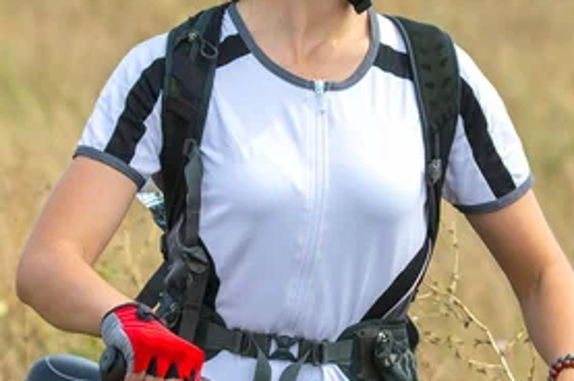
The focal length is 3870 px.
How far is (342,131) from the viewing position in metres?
6.65

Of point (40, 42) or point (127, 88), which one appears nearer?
point (127, 88)

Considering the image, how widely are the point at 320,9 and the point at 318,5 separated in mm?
12

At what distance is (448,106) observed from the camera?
6845 mm

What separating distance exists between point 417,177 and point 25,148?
13280 mm

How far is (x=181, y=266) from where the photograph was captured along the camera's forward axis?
21.5 ft

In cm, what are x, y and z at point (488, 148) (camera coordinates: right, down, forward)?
(36, -8, 698)

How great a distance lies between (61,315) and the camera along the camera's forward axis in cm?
634

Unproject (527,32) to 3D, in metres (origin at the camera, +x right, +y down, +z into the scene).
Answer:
(2.00, -1.32, 32.16)

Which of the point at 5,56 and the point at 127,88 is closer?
the point at 127,88

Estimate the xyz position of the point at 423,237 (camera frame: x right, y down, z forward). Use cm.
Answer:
(24, 8, 687)

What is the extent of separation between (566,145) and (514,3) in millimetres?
14031

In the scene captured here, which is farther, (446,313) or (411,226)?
(446,313)

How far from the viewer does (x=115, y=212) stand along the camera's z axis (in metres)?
6.53

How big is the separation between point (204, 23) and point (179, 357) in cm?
133

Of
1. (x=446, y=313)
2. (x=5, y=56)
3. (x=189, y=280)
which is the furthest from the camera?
(x=5, y=56)

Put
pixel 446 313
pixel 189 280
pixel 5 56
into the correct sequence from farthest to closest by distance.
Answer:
pixel 5 56 → pixel 446 313 → pixel 189 280

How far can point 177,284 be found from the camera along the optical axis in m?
6.59

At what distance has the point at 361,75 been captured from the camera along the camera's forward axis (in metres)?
6.78

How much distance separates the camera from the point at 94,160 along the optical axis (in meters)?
6.55

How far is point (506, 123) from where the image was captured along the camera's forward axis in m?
7.05

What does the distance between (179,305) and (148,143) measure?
0.28 metres

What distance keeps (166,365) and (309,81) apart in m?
1.29
